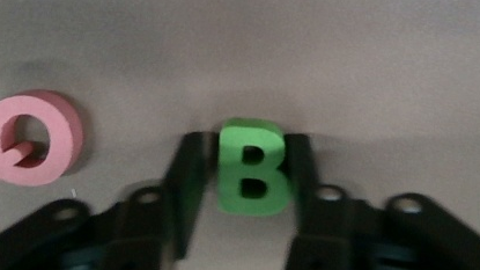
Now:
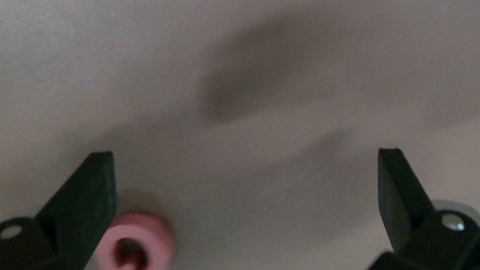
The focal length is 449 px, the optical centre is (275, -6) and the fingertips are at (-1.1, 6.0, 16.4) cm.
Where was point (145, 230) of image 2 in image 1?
[57, 111]
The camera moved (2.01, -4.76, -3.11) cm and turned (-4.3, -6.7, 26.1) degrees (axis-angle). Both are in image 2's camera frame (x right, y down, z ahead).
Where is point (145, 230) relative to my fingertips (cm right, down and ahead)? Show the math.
Match in image 1: (57, 111)
Lens distortion: small
Without the rotation = (57, 111) rotated by (4.3, 6.7, -26.1) degrees = (182, 140)
Parallax in y = 140 - 230 = -90 px
Pixels from centre = 140 - (-6) = 146 px
Depth = (focal length · move down - pixels from centre · move ahead) / parallax = (449 · (-4.76) - 146 · (-3.11)) / (-90) = (-2137.24 - (-454.06)) / (-90) = -1683.18 / (-90) = 18.7 cm
Right of the camera = (x - centre x) · depth / focal length = (145 - 275) · 18.7 / 449 = -5.4 cm
Down from the camera = (y - centre y) · depth / focal length = (230 - (-6)) · 18.7 / 449 = 9.8 cm
Offset = (right, down, depth) - fingertips = (-5.4, 9.8, 18.7) - (-1.1, 6.0, 16.4) = (-4.3, 3.8, 2.3) cm
Would the fingertips close on that exact spot? no
